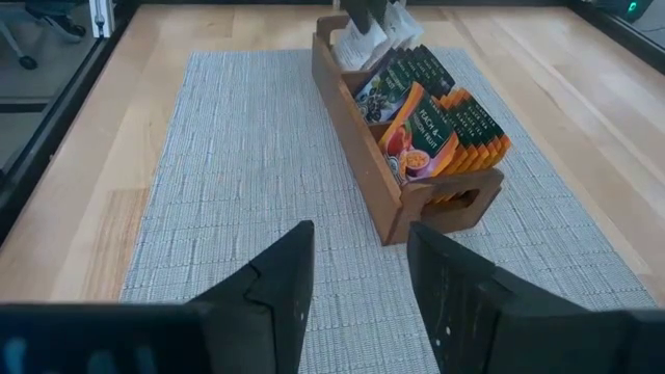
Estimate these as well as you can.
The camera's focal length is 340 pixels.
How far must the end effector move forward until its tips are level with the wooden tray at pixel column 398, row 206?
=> I'd say 0.103 m.
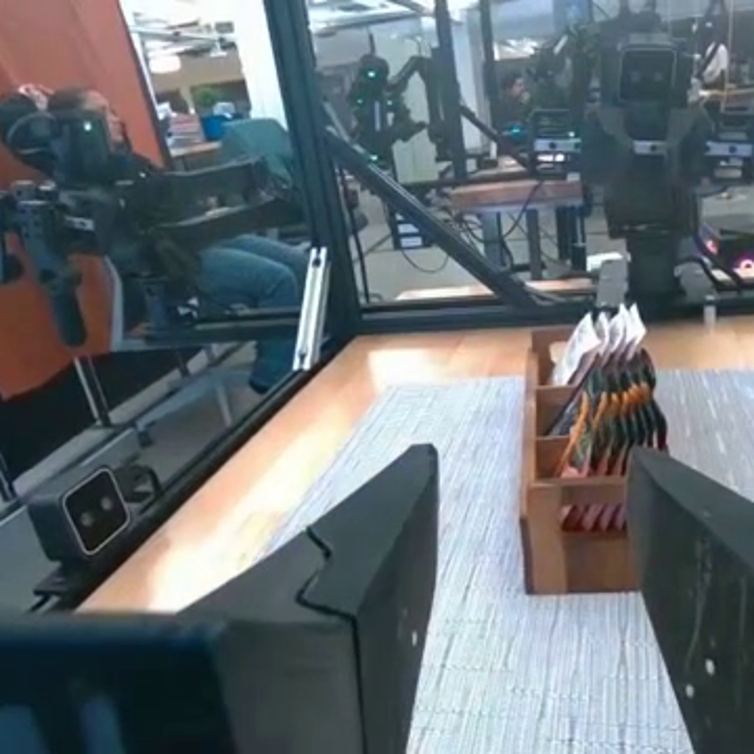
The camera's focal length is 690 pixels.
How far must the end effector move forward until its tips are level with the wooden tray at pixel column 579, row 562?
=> I'd say 0.194 m.
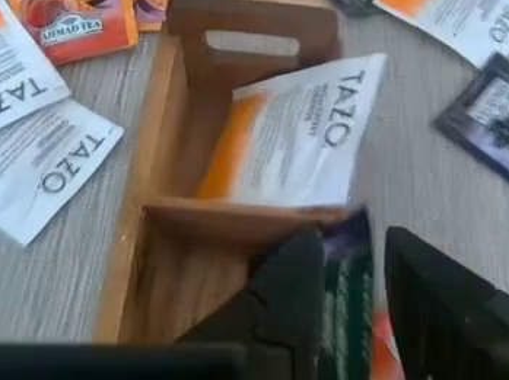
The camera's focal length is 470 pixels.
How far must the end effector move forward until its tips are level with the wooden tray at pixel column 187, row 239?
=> I'd say 0.080 m.
